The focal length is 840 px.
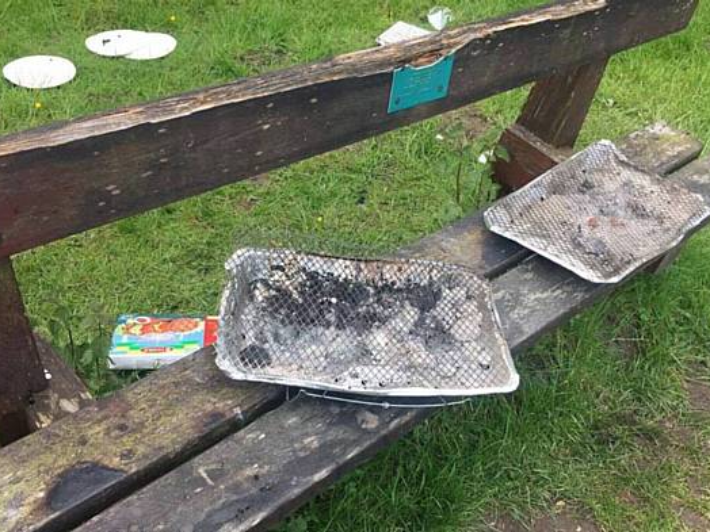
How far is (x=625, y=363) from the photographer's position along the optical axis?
264cm

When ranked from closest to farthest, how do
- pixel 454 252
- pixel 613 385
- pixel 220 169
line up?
pixel 220 169 < pixel 454 252 < pixel 613 385

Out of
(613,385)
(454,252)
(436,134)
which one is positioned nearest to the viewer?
(454,252)

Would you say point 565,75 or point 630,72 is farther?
point 630,72

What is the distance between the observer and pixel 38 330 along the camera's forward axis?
7.61ft

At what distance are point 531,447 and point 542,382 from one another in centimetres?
22

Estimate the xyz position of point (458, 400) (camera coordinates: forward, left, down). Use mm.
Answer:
(1781, -221, 286)

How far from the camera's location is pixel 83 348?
2.17 metres

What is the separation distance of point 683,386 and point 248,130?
1.70 meters

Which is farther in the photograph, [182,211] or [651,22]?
[182,211]

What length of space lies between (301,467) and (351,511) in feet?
1.85

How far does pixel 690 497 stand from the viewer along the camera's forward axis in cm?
229

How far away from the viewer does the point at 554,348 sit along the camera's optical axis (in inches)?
102

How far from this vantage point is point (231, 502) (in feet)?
4.95

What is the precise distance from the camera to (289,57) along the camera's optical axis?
3.89 m

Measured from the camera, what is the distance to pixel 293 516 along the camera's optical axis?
205 cm

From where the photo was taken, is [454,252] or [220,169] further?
[454,252]

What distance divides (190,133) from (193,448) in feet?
1.99

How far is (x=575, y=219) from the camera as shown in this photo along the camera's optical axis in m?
2.28

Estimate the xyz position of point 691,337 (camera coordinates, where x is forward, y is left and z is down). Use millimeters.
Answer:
(2760, -1112, 237)

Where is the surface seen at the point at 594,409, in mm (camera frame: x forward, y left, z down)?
(2471, -707, 425)

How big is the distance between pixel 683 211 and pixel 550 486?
34.0 inches

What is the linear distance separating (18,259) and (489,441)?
1606 millimetres
